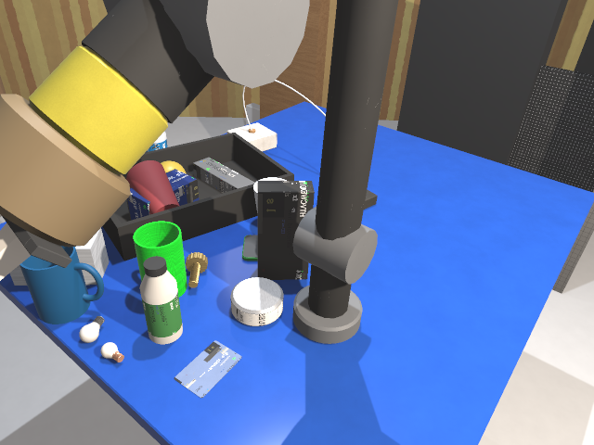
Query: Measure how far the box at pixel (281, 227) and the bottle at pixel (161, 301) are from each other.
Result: 22.5 centimeters
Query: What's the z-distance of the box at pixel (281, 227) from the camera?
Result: 75.6 centimeters
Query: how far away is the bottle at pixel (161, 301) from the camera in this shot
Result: 64.1 centimeters
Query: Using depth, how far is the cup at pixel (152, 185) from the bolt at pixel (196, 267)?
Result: 19.6 centimeters
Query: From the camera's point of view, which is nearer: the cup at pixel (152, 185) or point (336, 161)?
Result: point (336, 161)
